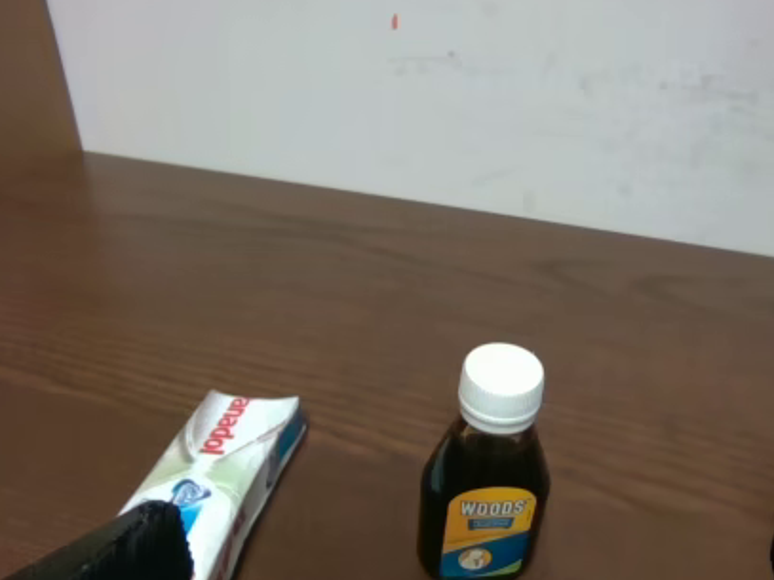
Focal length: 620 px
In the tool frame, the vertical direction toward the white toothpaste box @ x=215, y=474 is down.
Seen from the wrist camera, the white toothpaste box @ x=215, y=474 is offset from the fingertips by 4 inches to the left.
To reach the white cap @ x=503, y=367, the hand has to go right.
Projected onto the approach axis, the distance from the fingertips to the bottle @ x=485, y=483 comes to 4 inches.
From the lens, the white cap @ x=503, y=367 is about 9 inches away.
